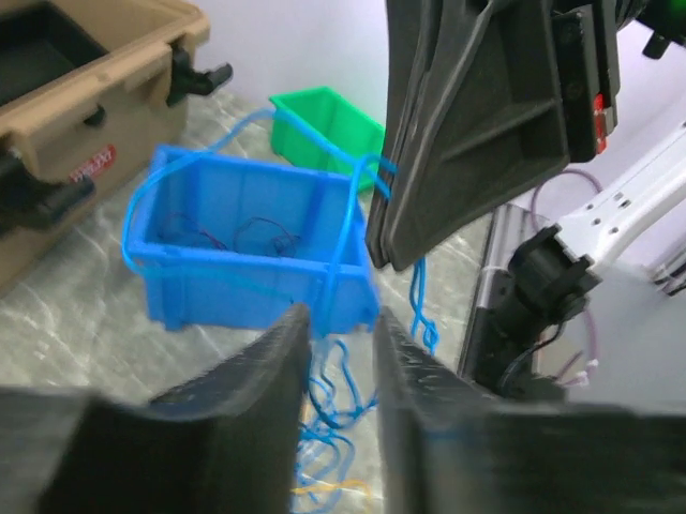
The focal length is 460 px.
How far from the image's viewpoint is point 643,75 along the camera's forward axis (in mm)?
604

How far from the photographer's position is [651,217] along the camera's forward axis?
1.423 feet

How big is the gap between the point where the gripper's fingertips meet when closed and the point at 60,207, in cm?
28.3

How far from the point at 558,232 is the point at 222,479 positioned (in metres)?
0.475

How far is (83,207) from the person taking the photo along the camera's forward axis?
1.671 feet

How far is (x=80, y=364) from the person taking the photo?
1.360 feet

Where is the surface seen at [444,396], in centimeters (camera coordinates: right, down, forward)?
(1.7, 2.4, 7.7)

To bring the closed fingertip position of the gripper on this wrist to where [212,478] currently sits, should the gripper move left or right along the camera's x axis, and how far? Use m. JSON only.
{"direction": "left", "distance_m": 0.019}

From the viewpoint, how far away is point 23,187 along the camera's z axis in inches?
14.33

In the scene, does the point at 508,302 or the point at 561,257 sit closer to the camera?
the point at 561,257

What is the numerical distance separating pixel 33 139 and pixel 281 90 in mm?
511

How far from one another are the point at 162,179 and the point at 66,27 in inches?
12.82

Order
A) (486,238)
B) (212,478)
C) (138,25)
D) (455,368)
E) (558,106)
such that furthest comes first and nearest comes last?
(486,238), (138,25), (455,368), (558,106), (212,478)

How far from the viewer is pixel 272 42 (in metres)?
0.763

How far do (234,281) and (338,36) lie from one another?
481 mm

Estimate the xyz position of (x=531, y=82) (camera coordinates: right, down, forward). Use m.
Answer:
(0.063, -0.058, 0.151)

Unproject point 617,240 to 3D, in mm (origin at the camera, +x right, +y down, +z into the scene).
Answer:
(270, -16, 440)

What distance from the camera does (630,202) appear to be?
1.435 feet

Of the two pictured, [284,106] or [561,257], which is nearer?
[561,257]

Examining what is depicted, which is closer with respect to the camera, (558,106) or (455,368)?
(558,106)

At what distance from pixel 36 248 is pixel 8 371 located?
0.124 m

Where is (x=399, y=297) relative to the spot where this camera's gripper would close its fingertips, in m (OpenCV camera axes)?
(0.071, 0.032, 0.424)

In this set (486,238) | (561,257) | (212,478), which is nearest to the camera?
(212,478)

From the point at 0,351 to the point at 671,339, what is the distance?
815 millimetres

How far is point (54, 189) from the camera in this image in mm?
360

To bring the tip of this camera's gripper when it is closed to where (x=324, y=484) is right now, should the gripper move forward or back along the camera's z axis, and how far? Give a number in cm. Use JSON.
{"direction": "forward", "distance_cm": 24.6}

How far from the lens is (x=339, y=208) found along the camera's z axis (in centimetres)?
54.2
